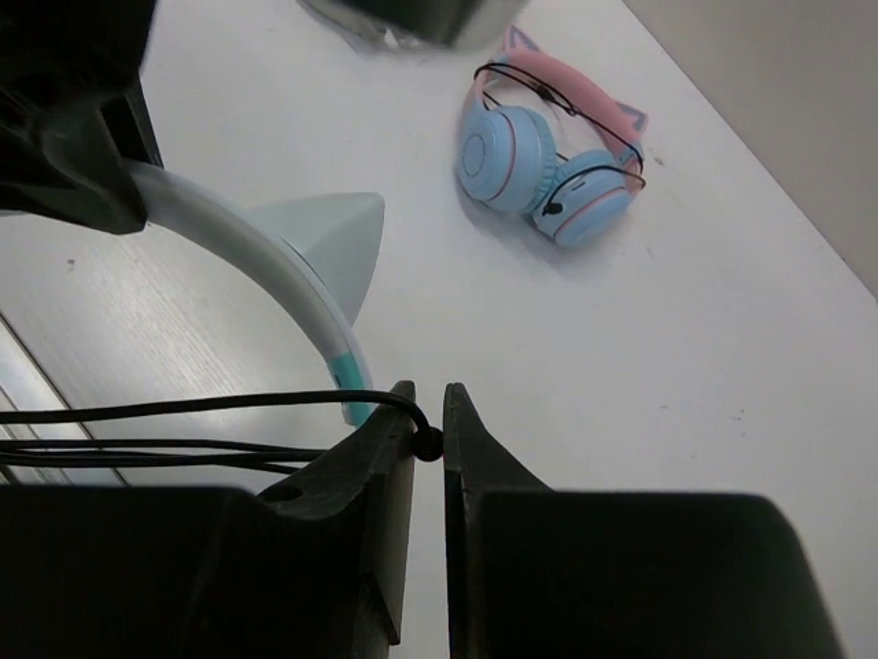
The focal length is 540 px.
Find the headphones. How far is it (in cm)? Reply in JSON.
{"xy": [511, 170], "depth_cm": 40.2}
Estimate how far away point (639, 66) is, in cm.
60.8
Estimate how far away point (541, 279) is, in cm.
45.6
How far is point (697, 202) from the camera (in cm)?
56.2
